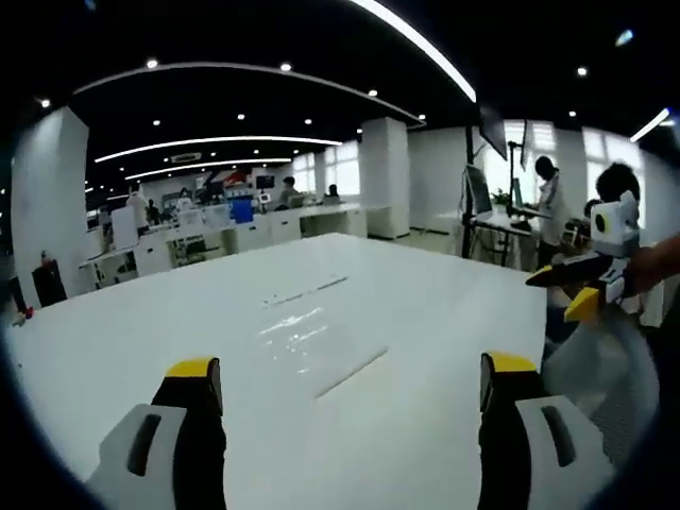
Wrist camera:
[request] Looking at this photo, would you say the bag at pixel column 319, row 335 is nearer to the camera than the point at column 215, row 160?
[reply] yes
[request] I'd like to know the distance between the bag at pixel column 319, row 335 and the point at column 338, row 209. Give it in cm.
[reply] About 296.0 cm.
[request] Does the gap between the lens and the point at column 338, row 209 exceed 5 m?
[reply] no
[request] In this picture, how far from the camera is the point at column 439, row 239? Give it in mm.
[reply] Looks like 4240 mm.
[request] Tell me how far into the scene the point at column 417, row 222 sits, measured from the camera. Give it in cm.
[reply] 495.6 cm, roughly.
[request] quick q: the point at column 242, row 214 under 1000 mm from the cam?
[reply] no
